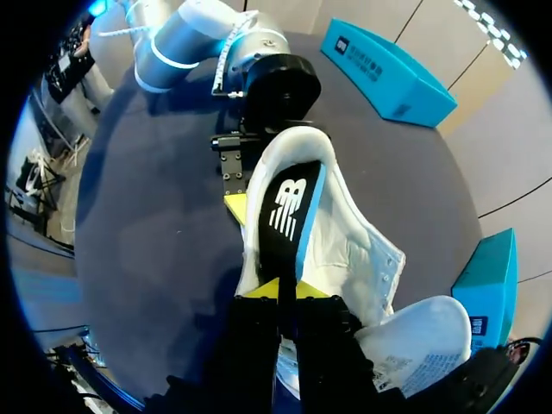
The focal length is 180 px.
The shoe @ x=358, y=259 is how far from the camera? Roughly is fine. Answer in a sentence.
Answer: The distance from the camera to the shoe @ x=358, y=259 comes out to 131 mm.
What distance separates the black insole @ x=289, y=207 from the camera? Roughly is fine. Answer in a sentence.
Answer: The range from the camera to the black insole @ x=289, y=207 is 113 mm.
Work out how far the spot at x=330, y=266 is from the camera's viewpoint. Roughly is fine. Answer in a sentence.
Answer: From the viewpoint of this photo, the spot at x=330, y=266 is 151 mm away.
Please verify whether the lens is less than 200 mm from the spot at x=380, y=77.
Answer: No
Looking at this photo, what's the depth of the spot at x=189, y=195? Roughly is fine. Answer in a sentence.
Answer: Along the camera's viewing axis, the spot at x=189, y=195 is 198 mm out.
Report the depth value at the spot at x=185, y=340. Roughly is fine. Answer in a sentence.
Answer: The camera is separated from the spot at x=185, y=340 by 144 mm.
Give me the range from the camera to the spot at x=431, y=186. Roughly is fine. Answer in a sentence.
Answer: Looking through the camera, the spot at x=431, y=186 is about 305 mm away.
